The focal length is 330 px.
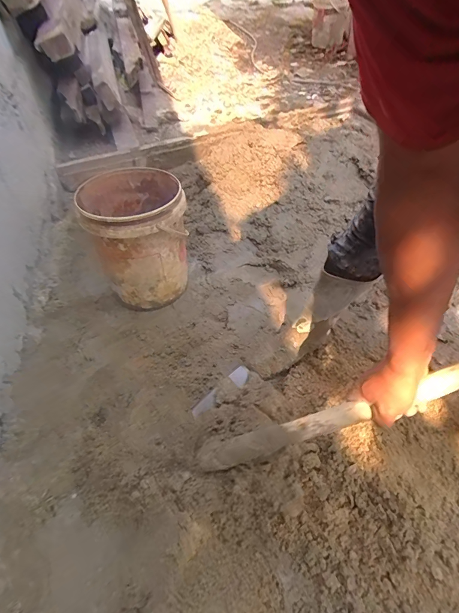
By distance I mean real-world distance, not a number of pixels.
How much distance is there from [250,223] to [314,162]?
353 mm

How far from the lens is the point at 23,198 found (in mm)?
1111

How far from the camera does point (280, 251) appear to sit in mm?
1207

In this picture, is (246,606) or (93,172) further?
(93,172)

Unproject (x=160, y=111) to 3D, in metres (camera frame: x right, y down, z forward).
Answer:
(-0.486, -1.365, 2.351)

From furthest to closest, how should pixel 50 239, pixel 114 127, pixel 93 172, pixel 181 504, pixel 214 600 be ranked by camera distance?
pixel 114 127 > pixel 93 172 > pixel 50 239 > pixel 181 504 > pixel 214 600

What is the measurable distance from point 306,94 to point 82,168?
1784mm

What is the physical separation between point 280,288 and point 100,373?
0.638m

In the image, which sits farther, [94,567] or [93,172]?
[93,172]

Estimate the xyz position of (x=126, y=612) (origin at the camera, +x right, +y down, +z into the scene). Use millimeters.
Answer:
(-178, 528, 578)

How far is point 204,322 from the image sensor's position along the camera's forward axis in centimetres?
108.0

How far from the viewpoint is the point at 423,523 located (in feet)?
2.077

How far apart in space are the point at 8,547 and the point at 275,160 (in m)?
1.383

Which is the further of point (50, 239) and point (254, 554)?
point (50, 239)

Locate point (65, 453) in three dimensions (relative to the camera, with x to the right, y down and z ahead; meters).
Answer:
(-0.388, 0.348, 0.793)

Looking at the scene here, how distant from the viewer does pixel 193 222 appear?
1389 mm

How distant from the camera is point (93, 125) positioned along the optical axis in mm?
2009

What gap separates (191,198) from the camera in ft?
5.025

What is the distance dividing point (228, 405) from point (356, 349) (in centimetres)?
48.1

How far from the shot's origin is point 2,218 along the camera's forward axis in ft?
3.144

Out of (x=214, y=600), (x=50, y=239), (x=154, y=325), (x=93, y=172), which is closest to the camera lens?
(x=214, y=600)

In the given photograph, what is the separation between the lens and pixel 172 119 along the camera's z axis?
2.175 meters

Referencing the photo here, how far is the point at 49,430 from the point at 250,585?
21.81 inches
